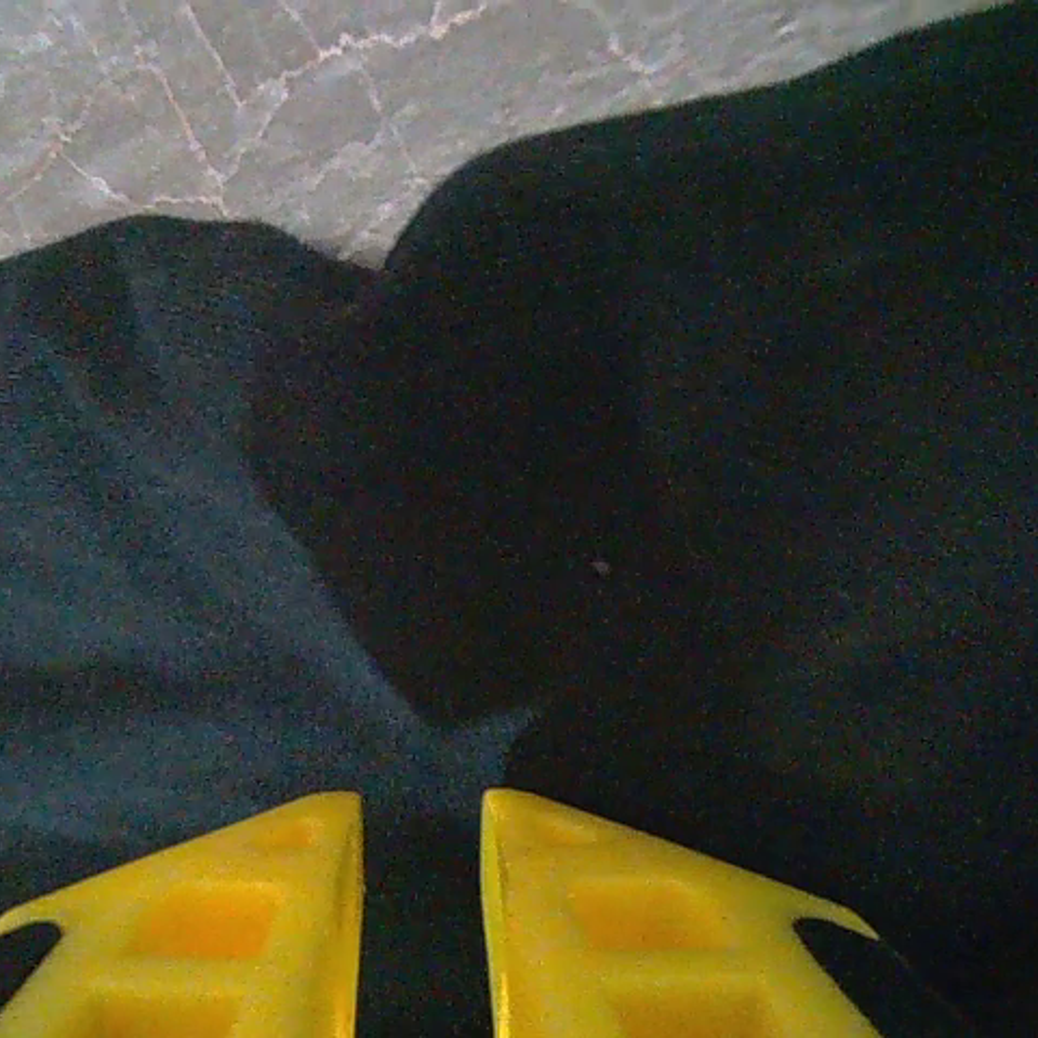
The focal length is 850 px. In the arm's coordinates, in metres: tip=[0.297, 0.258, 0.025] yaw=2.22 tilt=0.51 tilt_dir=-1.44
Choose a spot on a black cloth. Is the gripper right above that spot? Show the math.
Black cloth: at (693, 433)
Where the gripper would land: (448, 799)
Offset right in the picture: about 0.025 m
Offset up in the picture: about 0.044 m
Picture right, in the arm's axes = (cos(yaw), sin(yaw)) = (cos(2.22), sin(2.22)) = (-0.605, 0.797)
Picture up, in the arm's axes = (-sin(yaw), cos(yaw)) = (-0.797, -0.605)
Move = offset right * picture right + offset up * picture up = 0.025 * (-0.605, 0.797) + 0.044 * (-0.797, -0.605) = (-0.050, -0.007) m
Goal = tip + move = (0.297, 0.258) + (-0.050, -0.007) = (0.247, 0.251) m
Length of the move = sqrt((-0.050)^2 + (-0.007)^2) = 0.050 m
Lined up (within 0.02 m)? 0.050 >= 0.02, so no
